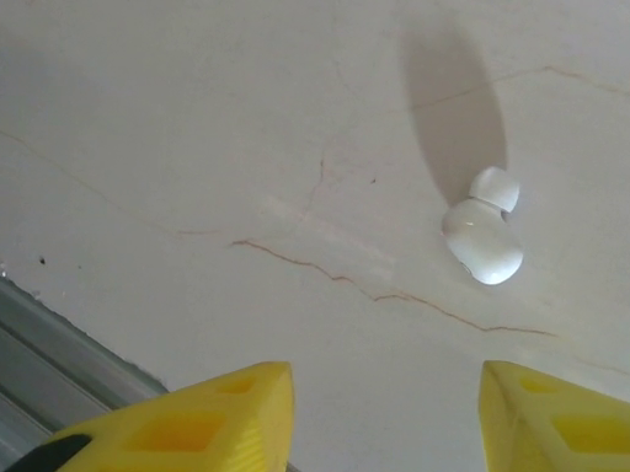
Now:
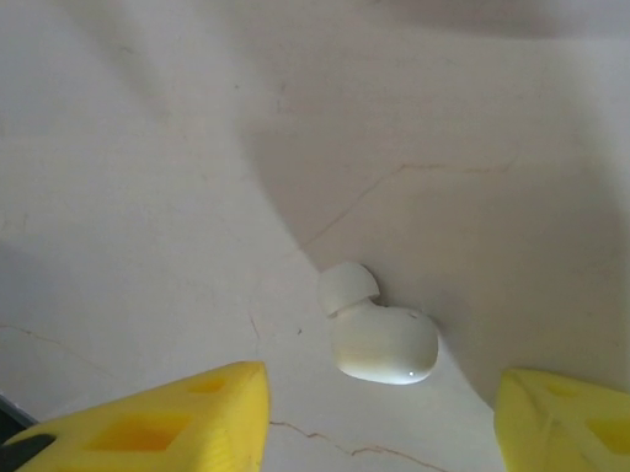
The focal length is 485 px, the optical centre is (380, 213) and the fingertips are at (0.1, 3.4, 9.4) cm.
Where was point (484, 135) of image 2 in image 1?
[623, 64]
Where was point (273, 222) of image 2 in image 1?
[393, 80]
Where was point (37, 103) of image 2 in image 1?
out of view
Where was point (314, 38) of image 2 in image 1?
out of view
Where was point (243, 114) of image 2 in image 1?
out of view
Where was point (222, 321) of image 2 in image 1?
[284, 156]
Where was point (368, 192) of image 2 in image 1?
[504, 79]
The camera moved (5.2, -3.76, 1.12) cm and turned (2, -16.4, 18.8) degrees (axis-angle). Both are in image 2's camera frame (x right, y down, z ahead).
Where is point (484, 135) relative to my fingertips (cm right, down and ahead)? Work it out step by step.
Same point in image 1: (623, 64)
Lens distortion: small
Without the rotation = (623, 64) rotated by (-2, 16.4, -18.8) degrees = (747, -53)
Disparity in x = 747 - 484 = 263 px
Pixels from centre = 747 - 380 = 367 px
Depth = (focal length * move right - pixels from centre * move ahead) / disparity = (485 * 5.2 - 367 * 1.12) / 263 = (2522 - 411.04) / 263 = 2110.96 / 263 = 8.0 cm
Right of the camera = (x - centre x) * depth / focal length = (484 - 380) * 8.0 / 485 = 1.7 cm
Down from the camera = (y - centre y) * depth / focal length = (135 - 213) * 8.0 / 485 = -1.3 cm
From the fingertips = (right, down, depth) - fingertips = (1.7, -1.3, 8.0) - (0.1, 3.4, 9.4) = (1.6, -4.7, -1.4) cm
If I closed now, would that point be between the fingertips? no
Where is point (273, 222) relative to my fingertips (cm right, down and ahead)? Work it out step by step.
Same point in image 1: (393, 80)
Lens distortion: small
Without the rotation = (393, 80) rotated by (-2, 16.4, -18.8) degrees = (490, 73)
Disparity in x = 490 - 273 = 217 px
Pixels from centre = 490 - 380 = 110 px
Depth = (focal length * move right - pixels from centre * move ahead) / disparity = (485 * 5.2 - 110 * 1.12) / 217 = (2522 - 123.2) / 217 = 2398.8 / 217 = 11.1 cm
Right of the camera = (x - centre x) * depth / focal length = (273 - 380) * 11.1 / 485 = -2.4 cm
Down from the camera = (y - centre y) * depth / focal length = (222 - 213) * 11.1 / 485 = 0.2 cm
From the fingertips = (right, down, depth) - fingertips = (-2.4, 0.2, 11.1) - (0.1, 3.4, 9.4) = (-2.5, -3.2, 1.7) cm
If I closed now, would that point be between the fingertips? no
